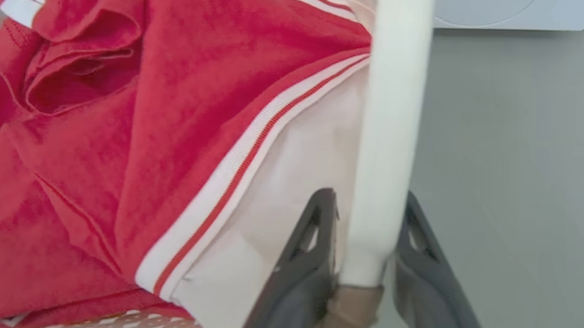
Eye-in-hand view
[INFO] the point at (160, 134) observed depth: 15.7 centimeters.
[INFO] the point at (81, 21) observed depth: 18.0 centimeters.
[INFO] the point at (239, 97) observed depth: 16.0 centimeters.
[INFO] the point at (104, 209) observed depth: 17.2 centimeters.
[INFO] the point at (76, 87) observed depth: 19.1 centimeters.
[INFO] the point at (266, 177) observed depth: 14.0 centimeters.
